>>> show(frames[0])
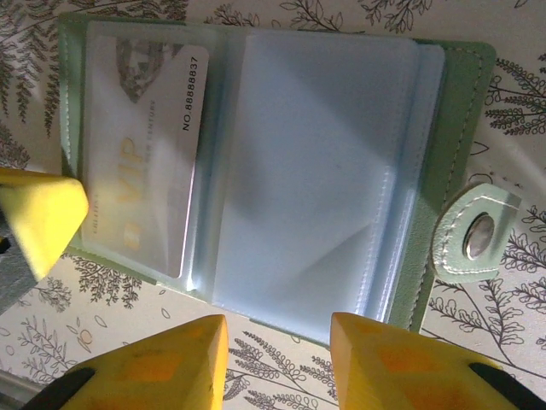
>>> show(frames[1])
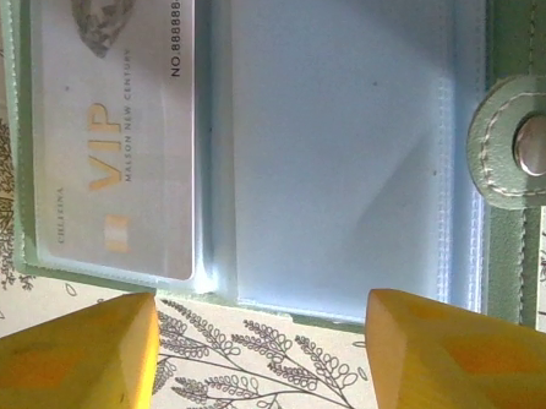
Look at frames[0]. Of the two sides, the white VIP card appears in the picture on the left.
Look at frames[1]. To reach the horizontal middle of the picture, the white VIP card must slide right.
